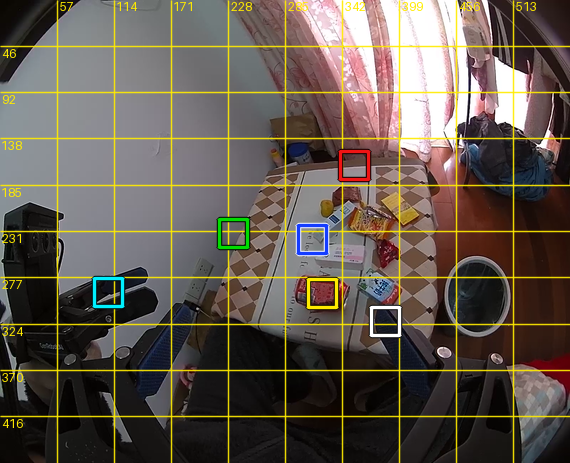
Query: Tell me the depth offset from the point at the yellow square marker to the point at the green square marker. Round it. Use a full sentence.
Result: Along the optical axis, the point at the green square marker is offset behind the point at the yellow square marker by 27 in.
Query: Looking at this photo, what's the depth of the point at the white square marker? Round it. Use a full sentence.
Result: The z-distance from the camera to the point at the white square marker is 4 in.
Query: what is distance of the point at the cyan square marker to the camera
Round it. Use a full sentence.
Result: Relative to the camera, the point at the cyan square marker sits at a depth of 7 in.
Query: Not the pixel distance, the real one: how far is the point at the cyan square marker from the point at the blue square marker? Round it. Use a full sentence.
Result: The Euclidean distance from the point at the cyan square marker to the point at the blue square marker measures 19 in.
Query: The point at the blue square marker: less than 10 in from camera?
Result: no
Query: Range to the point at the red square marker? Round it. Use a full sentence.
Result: The picture puts the point at the red square marker at a depth of 26 in.
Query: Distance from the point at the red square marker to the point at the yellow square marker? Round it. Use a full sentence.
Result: The point at the yellow square marker and the point at the red square marker sit about 18 in from each other.
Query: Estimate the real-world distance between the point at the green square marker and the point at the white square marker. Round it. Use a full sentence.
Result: distance from the point at the green square marker to the point at the white square marker is roughly 43 in
